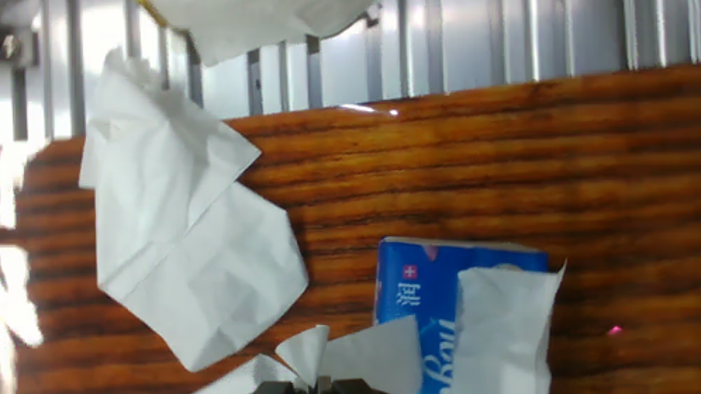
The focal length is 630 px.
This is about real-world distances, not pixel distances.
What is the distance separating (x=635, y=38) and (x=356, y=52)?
17.6cm

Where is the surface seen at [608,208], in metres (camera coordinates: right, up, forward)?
(0.163, -0.008, 0.410)

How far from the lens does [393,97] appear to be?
1.364 ft

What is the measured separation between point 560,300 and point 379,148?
0.493ft

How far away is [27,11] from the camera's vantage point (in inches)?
16.56

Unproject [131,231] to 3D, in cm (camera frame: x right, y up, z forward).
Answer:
(-14.1, -2.2, 40.3)

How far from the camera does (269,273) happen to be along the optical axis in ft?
1.309

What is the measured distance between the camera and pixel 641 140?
1.348 ft

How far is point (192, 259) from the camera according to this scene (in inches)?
15.83

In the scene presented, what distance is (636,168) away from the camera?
16.15 inches

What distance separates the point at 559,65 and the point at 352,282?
191 mm

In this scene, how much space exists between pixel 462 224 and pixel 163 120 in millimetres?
197

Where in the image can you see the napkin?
(361, 358)

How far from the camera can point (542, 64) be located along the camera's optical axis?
415 millimetres

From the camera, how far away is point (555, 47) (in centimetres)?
41.5
